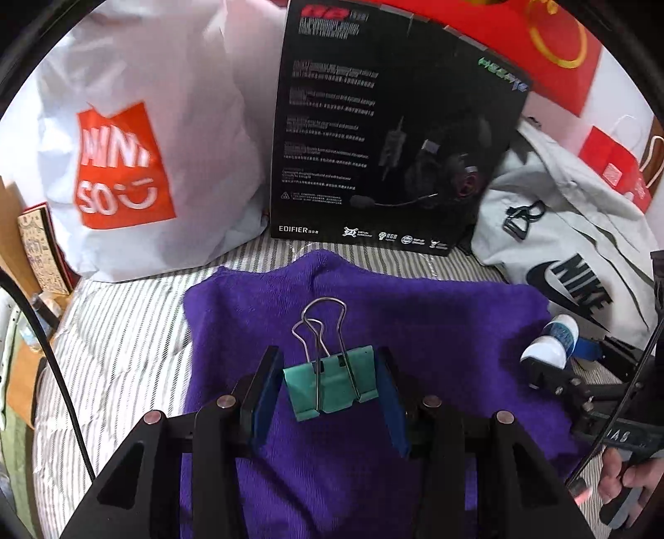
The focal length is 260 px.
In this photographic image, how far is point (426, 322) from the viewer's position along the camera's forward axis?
0.685ft

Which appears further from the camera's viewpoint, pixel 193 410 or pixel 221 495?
pixel 193 410

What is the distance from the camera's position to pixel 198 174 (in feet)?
0.441

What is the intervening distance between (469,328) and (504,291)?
0.057 m

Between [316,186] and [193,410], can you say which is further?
[316,186]

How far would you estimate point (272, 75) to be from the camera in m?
0.139

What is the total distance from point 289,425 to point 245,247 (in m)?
0.171

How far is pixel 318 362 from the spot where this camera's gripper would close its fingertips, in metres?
0.027

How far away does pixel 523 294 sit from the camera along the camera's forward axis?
214 mm

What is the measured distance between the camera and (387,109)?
154 mm

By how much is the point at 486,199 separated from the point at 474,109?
0.394ft

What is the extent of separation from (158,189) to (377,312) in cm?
17.8

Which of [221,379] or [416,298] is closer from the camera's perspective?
[221,379]

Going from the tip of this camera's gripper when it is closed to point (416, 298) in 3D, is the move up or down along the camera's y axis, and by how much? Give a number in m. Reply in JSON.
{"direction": "up", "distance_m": 0.026}

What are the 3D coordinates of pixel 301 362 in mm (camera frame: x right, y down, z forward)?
(-19, 52, 171)

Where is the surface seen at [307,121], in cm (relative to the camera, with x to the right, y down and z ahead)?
(-1.6, -12.5, 16.2)

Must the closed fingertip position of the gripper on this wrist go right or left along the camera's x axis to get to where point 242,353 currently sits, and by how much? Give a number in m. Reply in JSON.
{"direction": "left", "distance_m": 0.058}

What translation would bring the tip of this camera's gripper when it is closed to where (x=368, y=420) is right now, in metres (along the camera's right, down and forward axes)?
(0.027, 0.055, 0.024)

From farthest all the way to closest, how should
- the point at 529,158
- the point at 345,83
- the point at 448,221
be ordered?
1. the point at 448,221
2. the point at 529,158
3. the point at 345,83

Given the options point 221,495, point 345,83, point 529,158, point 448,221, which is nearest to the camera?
point 221,495

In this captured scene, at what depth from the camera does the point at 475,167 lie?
0.189 metres

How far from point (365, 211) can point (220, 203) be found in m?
0.131

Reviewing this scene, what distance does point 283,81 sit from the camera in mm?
134

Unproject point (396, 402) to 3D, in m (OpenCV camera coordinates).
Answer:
(0.023, 0.038, 0.076)

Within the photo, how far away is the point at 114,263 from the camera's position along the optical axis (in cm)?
16.1

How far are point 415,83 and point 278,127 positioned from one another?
11.0 cm

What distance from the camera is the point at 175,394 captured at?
14.8 cm
